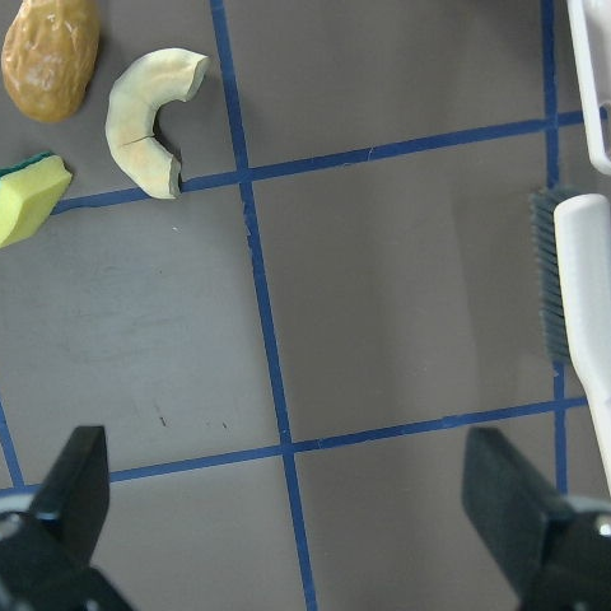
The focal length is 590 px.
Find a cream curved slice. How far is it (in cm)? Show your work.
Pixel: (166, 75)
Opposite edges: (135, 182), (165, 48)
Size in the image = √((165 − 135)² + (182 − 48)²) = 137 px
True size ≈ 9.5 cm
Distance from the camera = focal length × true size / size in the image = 590 × 9.5 / 137 = 40.9 cm
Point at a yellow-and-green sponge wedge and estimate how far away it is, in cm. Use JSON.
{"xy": [24, 190], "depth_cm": 40.9}
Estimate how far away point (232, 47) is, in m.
0.437
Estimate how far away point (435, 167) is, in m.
0.459
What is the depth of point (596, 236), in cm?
41.8
